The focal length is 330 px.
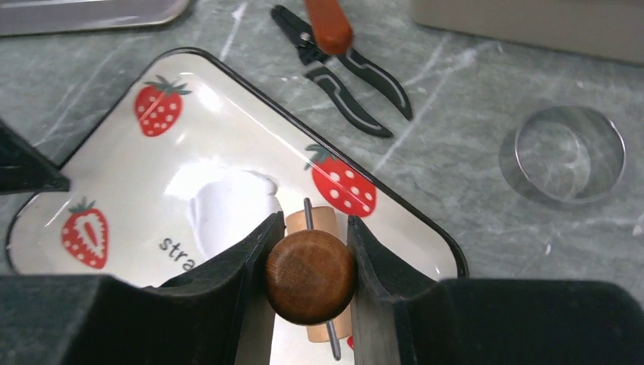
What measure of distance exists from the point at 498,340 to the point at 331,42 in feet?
0.72

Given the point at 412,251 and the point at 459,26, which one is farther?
the point at 459,26

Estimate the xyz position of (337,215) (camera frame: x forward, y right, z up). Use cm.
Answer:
(29.1, 0.8, -3.0)

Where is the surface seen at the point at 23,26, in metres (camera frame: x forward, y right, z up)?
(0.351, -0.326, 0.166)

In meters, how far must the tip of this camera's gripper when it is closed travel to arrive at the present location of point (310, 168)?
0.15

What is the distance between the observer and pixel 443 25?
0.31 metres

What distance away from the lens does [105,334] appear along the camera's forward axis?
3.7 cm

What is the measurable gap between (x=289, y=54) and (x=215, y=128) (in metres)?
0.10

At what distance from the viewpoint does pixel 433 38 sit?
0.32 metres

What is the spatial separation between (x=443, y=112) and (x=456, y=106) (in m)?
0.01

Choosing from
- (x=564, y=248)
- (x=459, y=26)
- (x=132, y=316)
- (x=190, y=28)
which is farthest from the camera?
(x=190, y=28)

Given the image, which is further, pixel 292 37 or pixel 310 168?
pixel 292 37

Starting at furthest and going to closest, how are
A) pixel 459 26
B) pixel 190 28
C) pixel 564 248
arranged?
pixel 190 28
pixel 459 26
pixel 564 248

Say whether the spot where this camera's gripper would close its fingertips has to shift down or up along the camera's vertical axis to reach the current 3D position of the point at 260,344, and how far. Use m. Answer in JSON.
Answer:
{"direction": "down", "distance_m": 0.032}

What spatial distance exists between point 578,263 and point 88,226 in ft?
1.44

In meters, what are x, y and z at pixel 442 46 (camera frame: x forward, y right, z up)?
(0.314, 0.110, 0.128)

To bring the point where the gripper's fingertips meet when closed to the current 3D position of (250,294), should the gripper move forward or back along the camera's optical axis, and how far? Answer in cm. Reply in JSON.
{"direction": "back", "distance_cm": 6.2}

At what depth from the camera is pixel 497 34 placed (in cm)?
30.1

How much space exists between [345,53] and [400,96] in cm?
6.6

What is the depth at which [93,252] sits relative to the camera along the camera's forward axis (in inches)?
11.97

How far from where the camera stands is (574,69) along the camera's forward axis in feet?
0.98

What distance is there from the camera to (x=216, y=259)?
9.3 centimetres

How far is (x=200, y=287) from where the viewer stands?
0.07 meters

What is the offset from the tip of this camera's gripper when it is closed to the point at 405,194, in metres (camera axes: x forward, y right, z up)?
(0.144, 0.075, 0.007)

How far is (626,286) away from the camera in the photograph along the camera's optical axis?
26.5cm

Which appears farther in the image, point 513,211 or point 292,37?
point 292,37

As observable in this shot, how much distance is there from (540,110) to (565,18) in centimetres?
7.4
